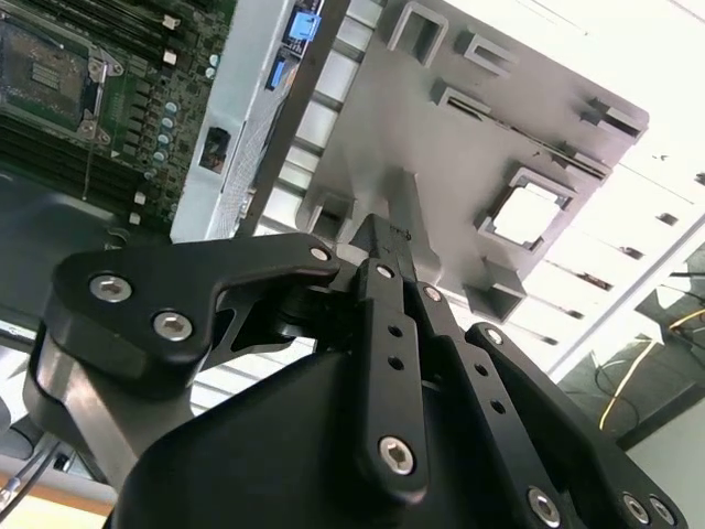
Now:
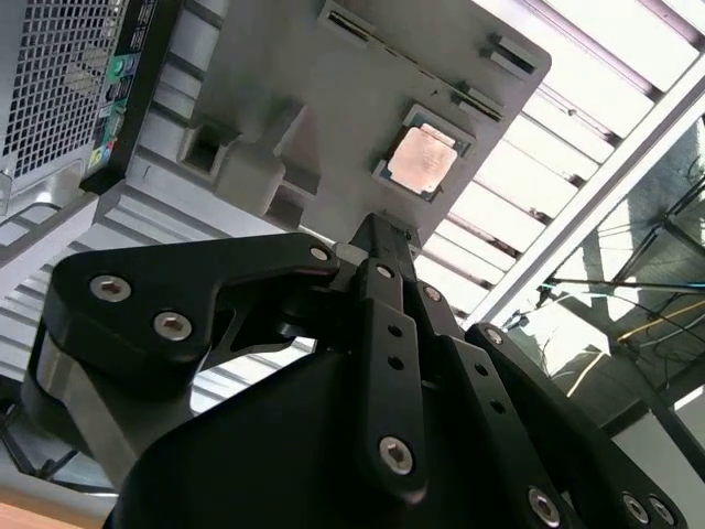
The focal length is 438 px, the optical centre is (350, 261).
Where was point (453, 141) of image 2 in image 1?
[555, 197]
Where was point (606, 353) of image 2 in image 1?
[658, 341]
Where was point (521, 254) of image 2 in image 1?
[611, 286]
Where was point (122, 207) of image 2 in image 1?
hidden
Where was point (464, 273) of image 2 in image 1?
[555, 306]
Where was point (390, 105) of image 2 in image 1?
[495, 167]
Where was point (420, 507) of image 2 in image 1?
on the gripper
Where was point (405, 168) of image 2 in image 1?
[510, 223]
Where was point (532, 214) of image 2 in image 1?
[623, 250]
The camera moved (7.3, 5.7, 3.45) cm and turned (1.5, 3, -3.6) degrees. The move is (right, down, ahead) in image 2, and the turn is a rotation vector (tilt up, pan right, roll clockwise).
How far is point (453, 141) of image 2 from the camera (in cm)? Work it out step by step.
Same point in image 1: (555, 197)
Lens distortion: small
Without the rotation = (555, 197) rotated by (-1.5, -3, 3.6) degrees = (530, 222)
Shift in y = 222 - 141 = 81 px
Pixels from centre = 222 - 261 = -39 px
Depth = (focal length · move down - pixels from centre · move ahead) / shift = (438 · 5.7 - (-39) · 3.45) / 81 = (2496.6 - (-134.55)) / 81 = 2631.15 / 81 = 32.5 cm
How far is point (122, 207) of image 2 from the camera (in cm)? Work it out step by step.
Same point in image 1: hidden, so can't triangulate
Estimated depth ≈ 38.2 cm
